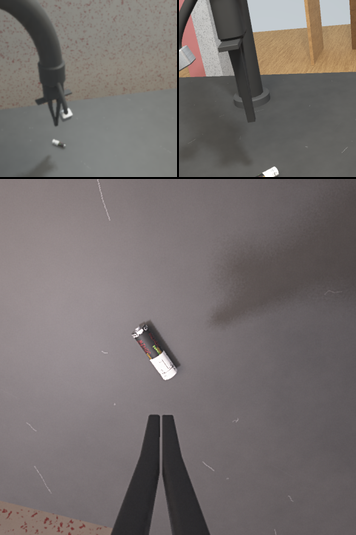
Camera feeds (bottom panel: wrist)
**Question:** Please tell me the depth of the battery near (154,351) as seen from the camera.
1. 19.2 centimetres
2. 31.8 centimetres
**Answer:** 1. 19.2 centimetres

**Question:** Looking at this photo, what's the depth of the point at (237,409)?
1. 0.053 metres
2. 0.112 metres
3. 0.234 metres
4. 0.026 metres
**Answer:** 3. 0.234 metres

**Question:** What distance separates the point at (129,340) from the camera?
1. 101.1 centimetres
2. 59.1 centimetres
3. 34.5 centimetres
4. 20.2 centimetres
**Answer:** 4. 20.2 centimetres

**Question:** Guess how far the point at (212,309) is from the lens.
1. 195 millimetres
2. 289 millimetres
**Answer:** 1. 195 millimetres

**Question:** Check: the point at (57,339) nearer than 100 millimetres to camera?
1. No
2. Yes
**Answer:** 1. No

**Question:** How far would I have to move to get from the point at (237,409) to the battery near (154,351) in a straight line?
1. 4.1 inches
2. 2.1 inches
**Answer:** 1. 4.1 inches

